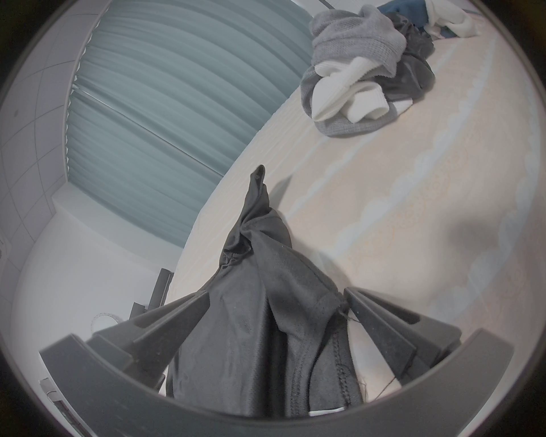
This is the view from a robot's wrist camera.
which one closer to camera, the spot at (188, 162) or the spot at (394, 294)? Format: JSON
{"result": "spot at (394, 294)"}
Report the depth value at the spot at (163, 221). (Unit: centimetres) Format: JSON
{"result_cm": 188.0}
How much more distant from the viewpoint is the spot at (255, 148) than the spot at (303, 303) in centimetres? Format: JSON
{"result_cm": 55.5}
